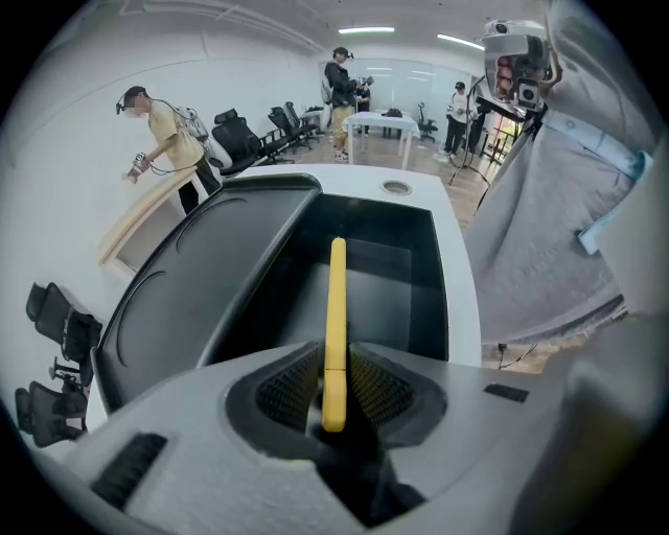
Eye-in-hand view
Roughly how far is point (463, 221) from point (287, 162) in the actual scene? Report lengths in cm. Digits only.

273.5

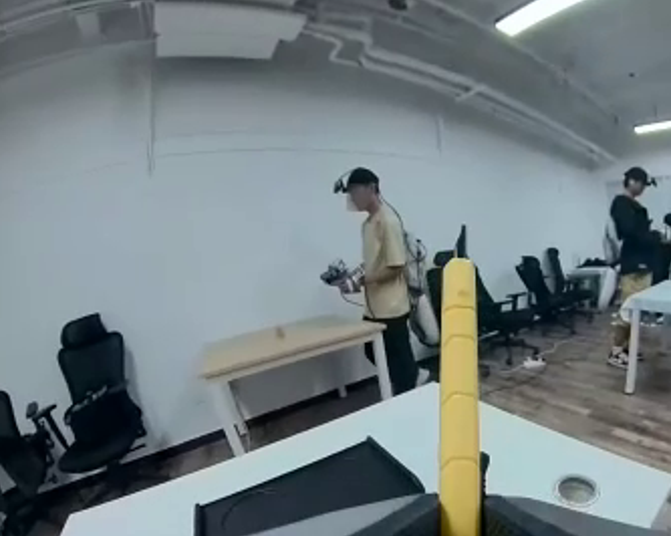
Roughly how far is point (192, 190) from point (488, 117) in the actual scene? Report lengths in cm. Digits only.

311.6

